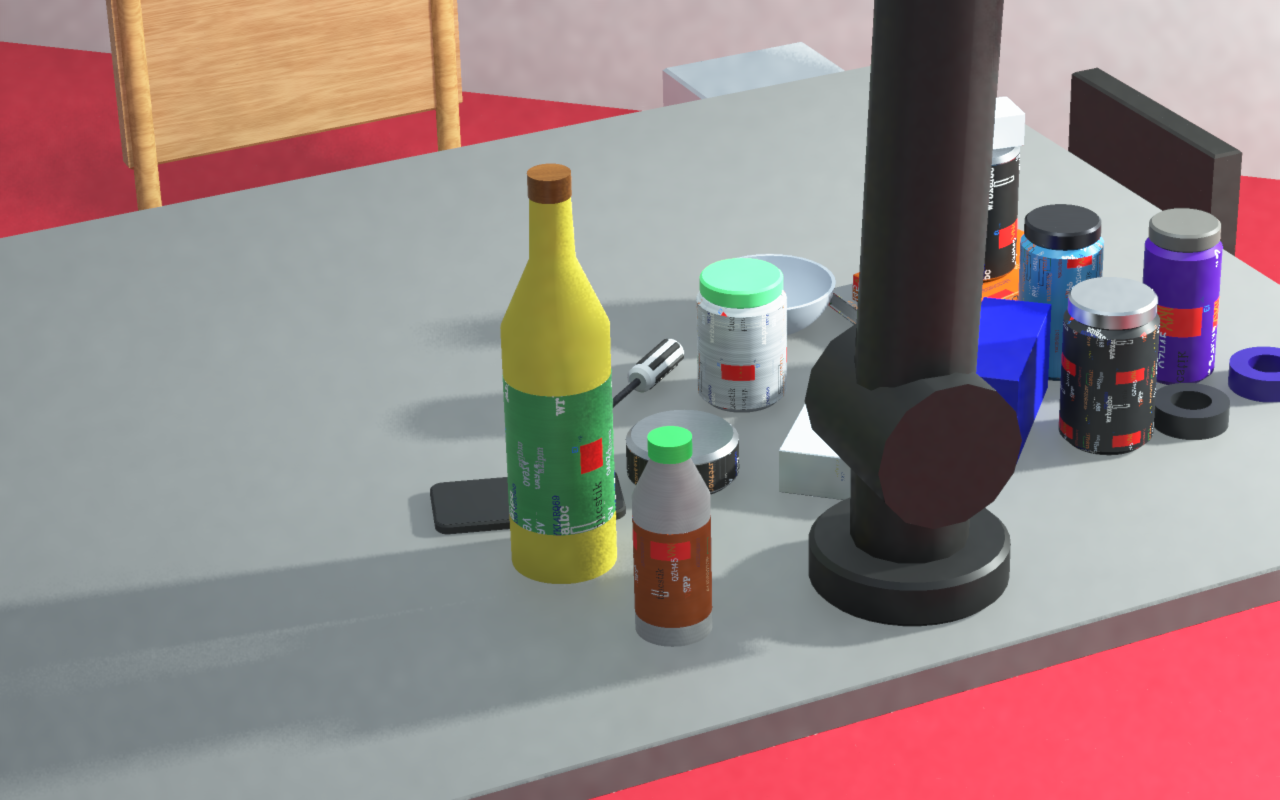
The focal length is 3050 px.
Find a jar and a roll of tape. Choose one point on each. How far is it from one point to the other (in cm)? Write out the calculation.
Jar: pixel (741, 335), depth ≈ 235.8 cm
Roll of tape: pixel (1191, 411), depth ≈ 233.9 cm
Offset in the image plane ≈ 34.9 cm
Depth offset = 235.8 - 233.9 = 1.9 cm
Total distance = √(offset in the image plane² + depth offset²) = √(34.9² + 1.9²) = 35.0 cm
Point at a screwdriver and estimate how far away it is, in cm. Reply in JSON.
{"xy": [652, 368], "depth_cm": 242.2}
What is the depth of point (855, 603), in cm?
210.9
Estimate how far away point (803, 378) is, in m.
2.445
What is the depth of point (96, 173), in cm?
494.1
